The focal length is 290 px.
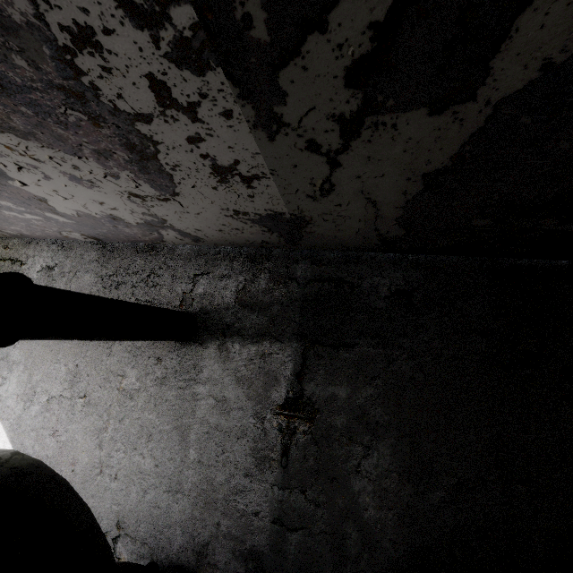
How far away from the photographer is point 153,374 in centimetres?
579

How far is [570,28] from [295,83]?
1.48 metres

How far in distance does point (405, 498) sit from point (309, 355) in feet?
8.58

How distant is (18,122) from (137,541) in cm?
670

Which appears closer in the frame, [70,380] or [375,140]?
[375,140]

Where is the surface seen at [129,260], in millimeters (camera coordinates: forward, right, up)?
(6441, -3533, 594)

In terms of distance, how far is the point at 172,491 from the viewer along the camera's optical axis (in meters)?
5.27

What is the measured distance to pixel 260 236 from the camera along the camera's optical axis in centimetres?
515

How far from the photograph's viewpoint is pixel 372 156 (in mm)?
2621

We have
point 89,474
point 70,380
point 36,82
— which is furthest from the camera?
point 70,380

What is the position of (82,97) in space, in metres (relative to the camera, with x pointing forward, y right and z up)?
(2.30, -1.63, 1.52)

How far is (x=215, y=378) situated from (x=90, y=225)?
384 cm

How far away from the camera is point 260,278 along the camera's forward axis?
224 inches

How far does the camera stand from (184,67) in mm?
1932

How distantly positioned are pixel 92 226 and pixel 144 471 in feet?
15.9

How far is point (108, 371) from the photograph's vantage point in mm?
6020

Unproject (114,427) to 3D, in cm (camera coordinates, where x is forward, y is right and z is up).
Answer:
(575, -346, -283)

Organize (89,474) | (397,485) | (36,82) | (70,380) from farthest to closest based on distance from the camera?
(70,380), (89,474), (397,485), (36,82)

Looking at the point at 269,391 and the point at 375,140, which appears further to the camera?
the point at 269,391

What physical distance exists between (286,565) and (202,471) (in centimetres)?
201

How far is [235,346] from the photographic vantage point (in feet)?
18.2

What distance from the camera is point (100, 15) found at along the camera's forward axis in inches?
65.3

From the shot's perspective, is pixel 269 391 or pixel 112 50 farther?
pixel 269 391
